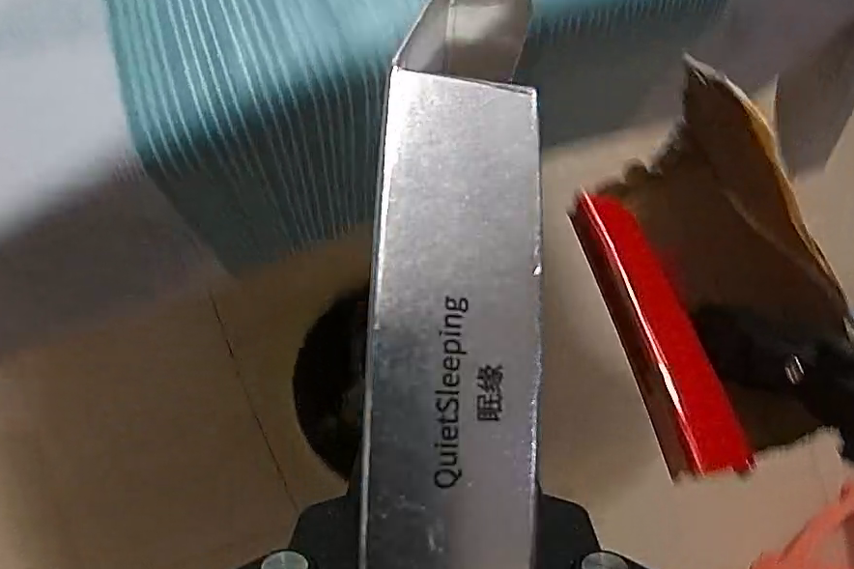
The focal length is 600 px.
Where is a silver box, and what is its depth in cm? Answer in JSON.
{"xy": [453, 360], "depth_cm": 7.6}
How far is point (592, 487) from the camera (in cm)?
80.1
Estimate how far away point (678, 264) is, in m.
0.167
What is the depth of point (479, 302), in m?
0.079
